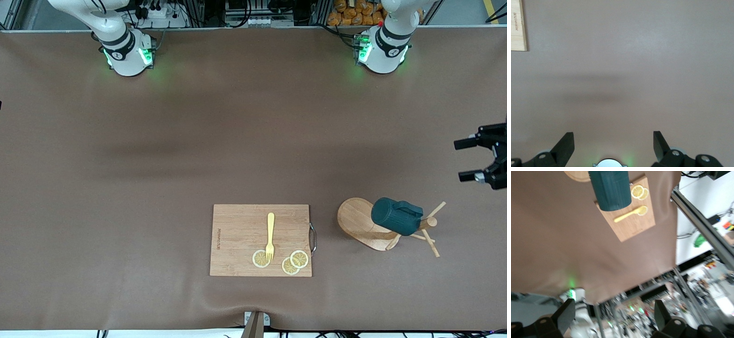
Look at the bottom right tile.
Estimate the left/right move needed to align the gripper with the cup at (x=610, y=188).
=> Left: 1.4 centimetres.
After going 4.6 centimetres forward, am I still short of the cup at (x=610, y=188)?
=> Yes.
